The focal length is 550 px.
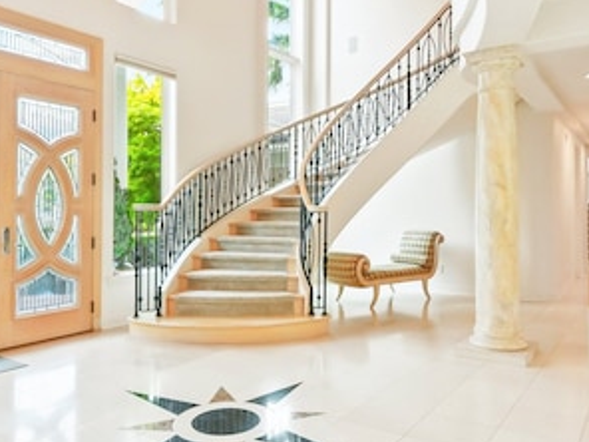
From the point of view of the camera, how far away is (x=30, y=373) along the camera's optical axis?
4333 millimetres

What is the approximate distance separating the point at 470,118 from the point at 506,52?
3.49 m

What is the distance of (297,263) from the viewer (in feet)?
19.5

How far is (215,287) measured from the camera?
597 centimetres

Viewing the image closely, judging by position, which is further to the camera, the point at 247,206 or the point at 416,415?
the point at 247,206

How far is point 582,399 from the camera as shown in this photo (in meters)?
3.73

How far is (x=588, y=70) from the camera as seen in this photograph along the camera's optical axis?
5505 mm

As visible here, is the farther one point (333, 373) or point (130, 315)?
point (130, 315)

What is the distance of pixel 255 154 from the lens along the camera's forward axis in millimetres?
7820

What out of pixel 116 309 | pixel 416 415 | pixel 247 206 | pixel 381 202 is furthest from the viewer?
pixel 381 202

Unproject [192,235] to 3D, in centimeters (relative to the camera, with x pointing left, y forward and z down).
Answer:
(124, 665, 17)

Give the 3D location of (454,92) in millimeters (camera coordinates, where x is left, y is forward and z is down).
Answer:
(-1887, 6363, -1517)

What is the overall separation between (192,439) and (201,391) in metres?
0.83

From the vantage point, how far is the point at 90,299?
576 centimetres

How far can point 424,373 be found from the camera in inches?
170

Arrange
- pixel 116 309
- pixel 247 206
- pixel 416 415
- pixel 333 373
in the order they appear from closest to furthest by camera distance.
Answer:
1. pixel 416 415
2. pixel 333 373
3. pixel 116 309
4. pixel 247 206

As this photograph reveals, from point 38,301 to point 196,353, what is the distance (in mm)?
1674

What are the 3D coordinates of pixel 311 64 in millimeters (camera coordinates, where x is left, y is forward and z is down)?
(-319, 10148, -2930)

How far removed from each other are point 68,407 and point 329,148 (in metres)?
4.60

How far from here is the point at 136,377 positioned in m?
4.24

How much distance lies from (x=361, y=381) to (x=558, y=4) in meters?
3.36

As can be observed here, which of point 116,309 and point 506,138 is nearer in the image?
point 506,138

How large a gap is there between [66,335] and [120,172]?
6.53 ft
